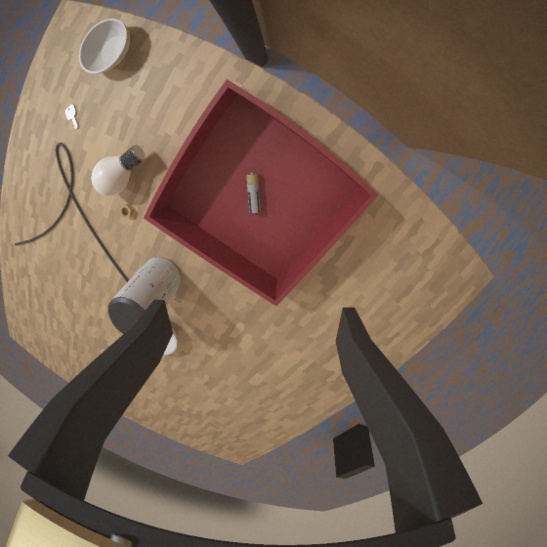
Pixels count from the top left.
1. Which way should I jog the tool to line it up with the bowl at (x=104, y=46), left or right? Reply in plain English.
Looks like left.
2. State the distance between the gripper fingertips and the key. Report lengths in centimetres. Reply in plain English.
It measures 43.5cm.
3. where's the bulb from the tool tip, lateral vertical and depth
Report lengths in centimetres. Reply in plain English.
The bulb is 20.1cm left, 3.9cm up and 22.7cm forward.
